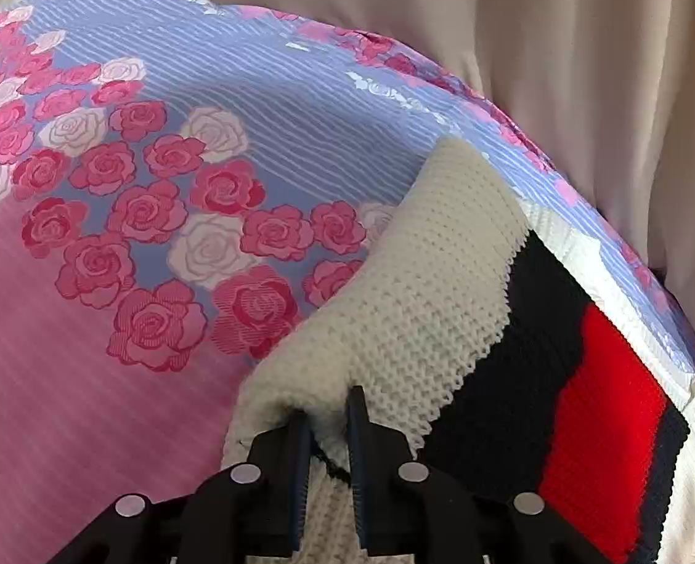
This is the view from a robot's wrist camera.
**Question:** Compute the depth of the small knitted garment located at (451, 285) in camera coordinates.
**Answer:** Approx. 14.8 centimeters.

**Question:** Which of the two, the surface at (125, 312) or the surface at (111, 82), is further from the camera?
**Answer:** The surface at (111, 82).

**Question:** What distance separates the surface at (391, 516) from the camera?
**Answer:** Approx. 6.5 centimeters.

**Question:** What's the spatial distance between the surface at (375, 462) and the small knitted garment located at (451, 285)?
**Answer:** Approx. 8.7 centimeters.

